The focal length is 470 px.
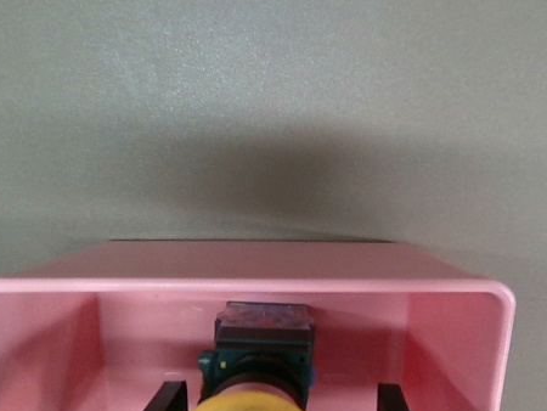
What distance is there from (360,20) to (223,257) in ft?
0.330

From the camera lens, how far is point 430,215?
187mm

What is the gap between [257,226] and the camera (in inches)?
7.37

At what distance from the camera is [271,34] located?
176mm

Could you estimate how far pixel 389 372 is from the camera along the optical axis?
7.73 inches

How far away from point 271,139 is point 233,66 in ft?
0.097

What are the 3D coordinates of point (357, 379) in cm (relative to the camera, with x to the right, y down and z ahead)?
(3.6, 7.5, 19.7)

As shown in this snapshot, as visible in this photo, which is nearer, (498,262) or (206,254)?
(206,254)

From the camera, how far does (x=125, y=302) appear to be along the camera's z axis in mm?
190

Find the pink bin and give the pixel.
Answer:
(35, 296)

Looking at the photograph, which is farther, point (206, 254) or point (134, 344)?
point (134, 344)

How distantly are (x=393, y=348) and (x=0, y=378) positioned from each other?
0.462 feet

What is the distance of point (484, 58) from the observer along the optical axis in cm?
17.8

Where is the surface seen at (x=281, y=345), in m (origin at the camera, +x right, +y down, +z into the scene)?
(0.003, 0.046, 0.152)

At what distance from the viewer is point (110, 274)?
4.94 inches

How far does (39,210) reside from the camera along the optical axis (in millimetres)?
186

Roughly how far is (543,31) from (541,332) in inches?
4.99
